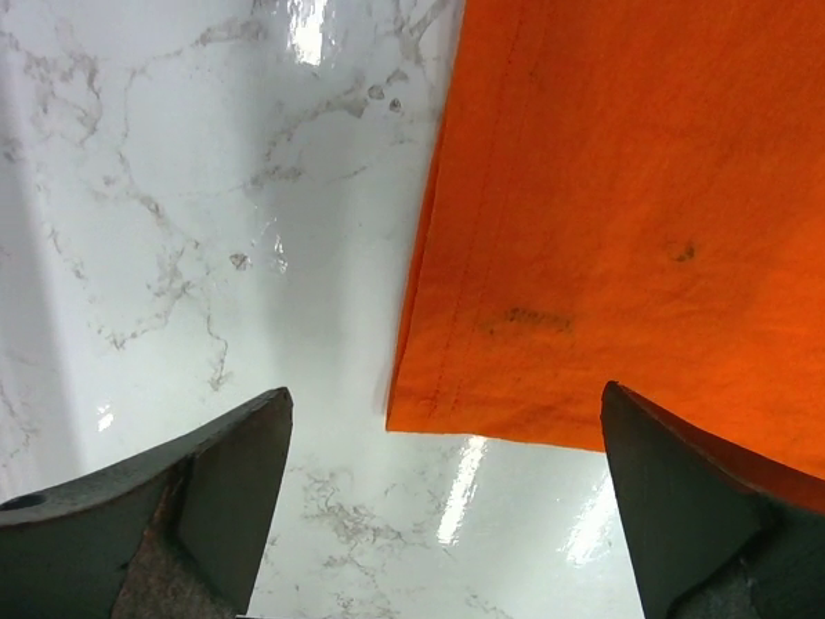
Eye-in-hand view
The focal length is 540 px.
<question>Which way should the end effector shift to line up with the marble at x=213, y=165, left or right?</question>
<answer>left</answer>
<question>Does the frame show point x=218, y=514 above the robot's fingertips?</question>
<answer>no</answer>
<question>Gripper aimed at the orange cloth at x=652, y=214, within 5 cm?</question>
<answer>no</answer>
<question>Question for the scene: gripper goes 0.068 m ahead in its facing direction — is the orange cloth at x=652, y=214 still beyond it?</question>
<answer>no</answer>
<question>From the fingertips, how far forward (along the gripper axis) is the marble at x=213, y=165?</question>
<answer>about 4.3 cm</answer>
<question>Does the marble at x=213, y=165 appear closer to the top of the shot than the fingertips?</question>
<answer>yes</answer>
